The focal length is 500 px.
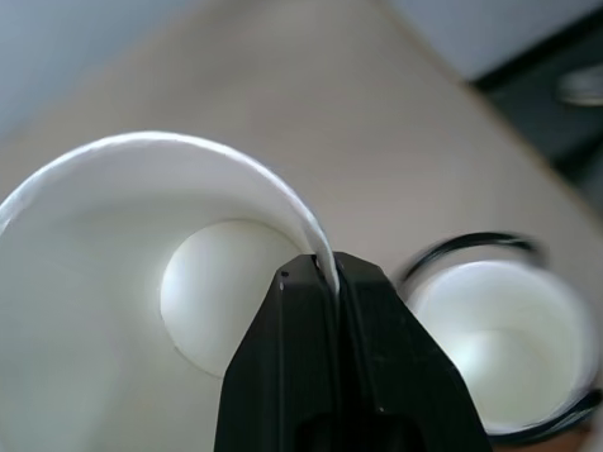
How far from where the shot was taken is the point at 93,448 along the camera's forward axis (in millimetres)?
99

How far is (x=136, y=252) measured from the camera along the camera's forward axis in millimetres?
137

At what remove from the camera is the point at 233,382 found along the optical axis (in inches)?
2.56

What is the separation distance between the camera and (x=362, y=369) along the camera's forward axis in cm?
6.5

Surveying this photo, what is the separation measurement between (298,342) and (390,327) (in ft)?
0.044

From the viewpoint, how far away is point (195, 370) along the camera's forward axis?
148mm

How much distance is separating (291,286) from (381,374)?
0.020 m

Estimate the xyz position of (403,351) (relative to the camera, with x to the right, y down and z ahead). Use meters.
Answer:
(0.014, 0.017, 0.067)

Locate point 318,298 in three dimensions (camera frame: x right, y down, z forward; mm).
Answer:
(3, 11, 76)

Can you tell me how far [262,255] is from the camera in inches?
5.55

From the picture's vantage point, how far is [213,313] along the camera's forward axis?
14.8 centimetres

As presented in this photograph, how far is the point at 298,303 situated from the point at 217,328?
0.264ft

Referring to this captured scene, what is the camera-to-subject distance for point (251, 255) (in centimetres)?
14.2

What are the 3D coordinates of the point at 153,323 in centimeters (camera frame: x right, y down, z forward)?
(-4.5, 3.0, 14.9)

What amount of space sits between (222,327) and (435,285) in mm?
116

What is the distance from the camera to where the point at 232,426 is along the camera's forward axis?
0.198 ft
